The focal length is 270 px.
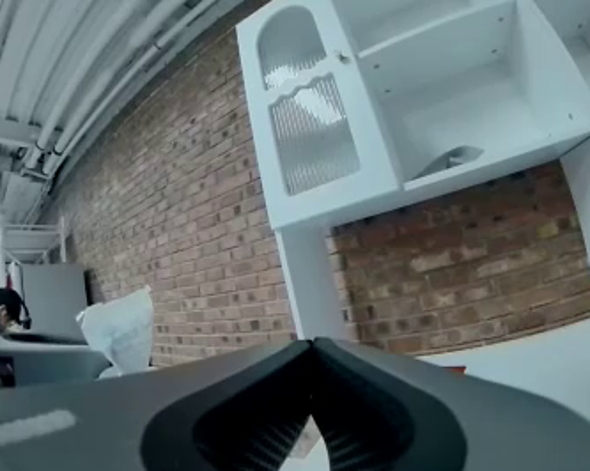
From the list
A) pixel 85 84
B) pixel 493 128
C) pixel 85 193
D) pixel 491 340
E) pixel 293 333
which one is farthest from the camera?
pixel 85 193

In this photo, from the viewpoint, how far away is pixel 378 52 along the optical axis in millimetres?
492

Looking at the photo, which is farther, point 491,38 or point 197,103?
point 197,103

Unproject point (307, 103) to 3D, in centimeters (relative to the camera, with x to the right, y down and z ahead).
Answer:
(2.6, -30.4, 56.8)

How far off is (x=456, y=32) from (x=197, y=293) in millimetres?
1354

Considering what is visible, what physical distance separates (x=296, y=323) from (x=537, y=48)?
80.9cm

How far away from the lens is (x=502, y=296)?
2.041 feet

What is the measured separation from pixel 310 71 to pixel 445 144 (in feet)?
1.334

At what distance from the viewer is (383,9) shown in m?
0.657

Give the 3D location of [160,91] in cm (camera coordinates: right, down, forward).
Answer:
(-86.4, -88.6, 144.8)

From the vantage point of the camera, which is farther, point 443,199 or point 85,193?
point 85,193

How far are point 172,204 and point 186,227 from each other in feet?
0.573

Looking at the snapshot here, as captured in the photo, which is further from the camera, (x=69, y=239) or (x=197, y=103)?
(x=69, y=239)

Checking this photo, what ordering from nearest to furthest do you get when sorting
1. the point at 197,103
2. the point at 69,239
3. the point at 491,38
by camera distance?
the point at 491,38
the point at 197,103
the point at 69,239

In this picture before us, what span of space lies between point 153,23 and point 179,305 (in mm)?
1501

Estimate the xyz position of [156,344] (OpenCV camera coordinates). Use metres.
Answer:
(-0.801, 0.642, 1.438)

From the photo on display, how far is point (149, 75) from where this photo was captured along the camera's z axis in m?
1.541

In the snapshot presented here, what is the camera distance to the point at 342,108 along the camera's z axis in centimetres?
52.4

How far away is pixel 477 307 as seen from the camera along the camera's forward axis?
658 millimetres

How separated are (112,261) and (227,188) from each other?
123.0cm

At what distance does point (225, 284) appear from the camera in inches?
44.75

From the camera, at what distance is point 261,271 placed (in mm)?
1038

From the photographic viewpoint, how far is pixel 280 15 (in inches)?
23.63
